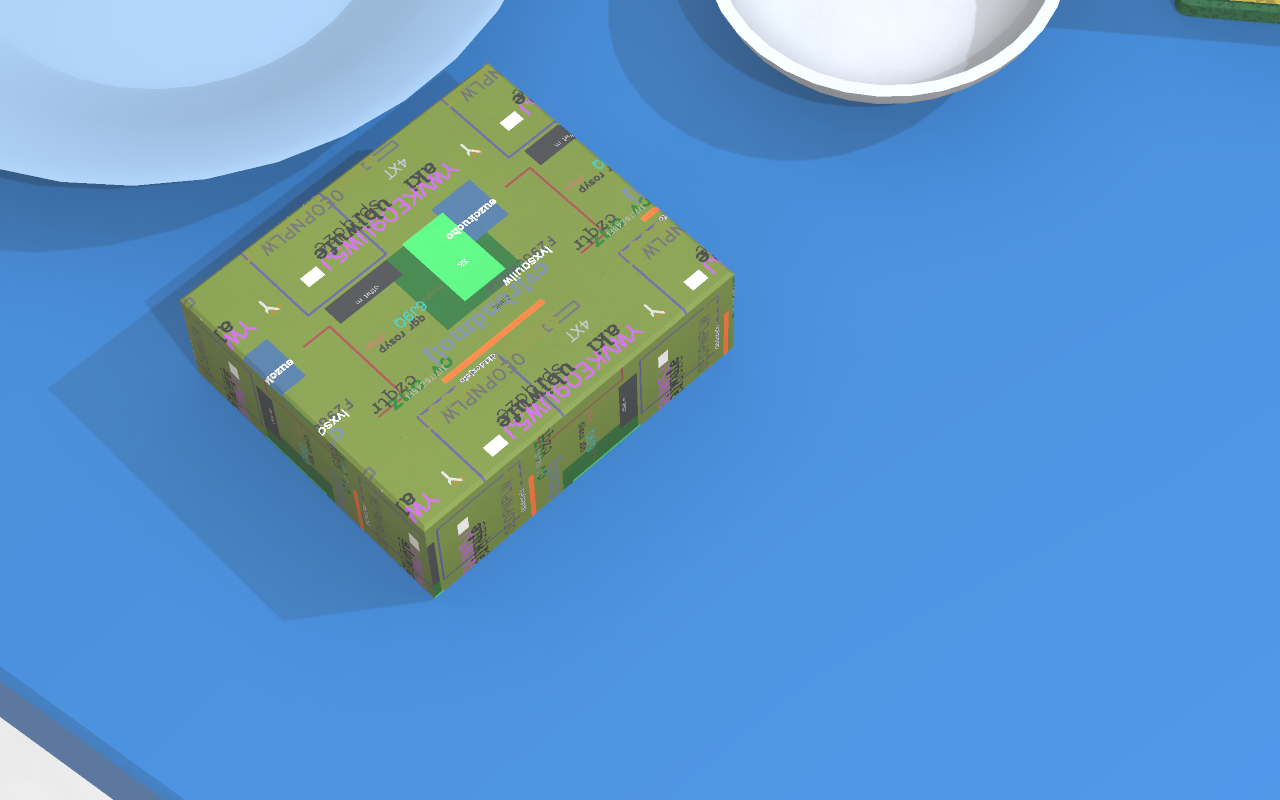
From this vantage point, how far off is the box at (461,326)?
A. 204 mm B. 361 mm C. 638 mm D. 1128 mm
C.

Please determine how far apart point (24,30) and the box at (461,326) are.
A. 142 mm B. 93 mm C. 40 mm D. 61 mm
A.

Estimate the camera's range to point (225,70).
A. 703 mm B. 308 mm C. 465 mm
A.

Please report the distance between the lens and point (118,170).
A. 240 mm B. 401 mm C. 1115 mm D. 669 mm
D.

